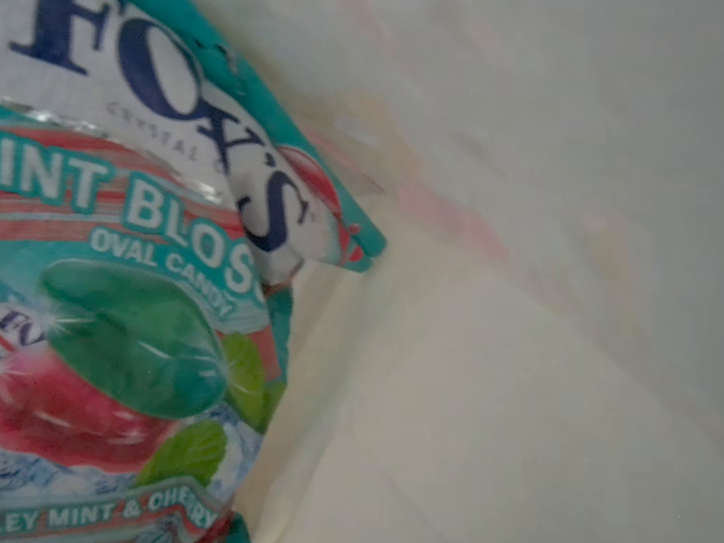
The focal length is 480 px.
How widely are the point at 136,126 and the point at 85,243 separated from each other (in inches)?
1.04

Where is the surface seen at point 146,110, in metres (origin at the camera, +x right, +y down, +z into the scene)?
(-0.047, -0.032, 0.097)

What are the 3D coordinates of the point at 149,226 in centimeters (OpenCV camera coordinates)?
(-4.9, -1.0, 10.2)

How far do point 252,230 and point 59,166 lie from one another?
0.049 m

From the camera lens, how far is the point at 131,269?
0.101 m

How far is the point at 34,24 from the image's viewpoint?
0.264 feet

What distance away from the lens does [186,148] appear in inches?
4.12

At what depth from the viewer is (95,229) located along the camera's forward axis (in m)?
0.095

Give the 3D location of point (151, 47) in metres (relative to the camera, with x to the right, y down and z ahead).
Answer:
(-0.045, -0.044, 0.096)

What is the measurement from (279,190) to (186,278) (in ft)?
0.109

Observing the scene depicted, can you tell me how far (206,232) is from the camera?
11.2 cm

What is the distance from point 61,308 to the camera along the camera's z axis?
0.094m

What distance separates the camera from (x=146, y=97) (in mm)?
97

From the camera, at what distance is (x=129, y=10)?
0.303ft

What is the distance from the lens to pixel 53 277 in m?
0.092
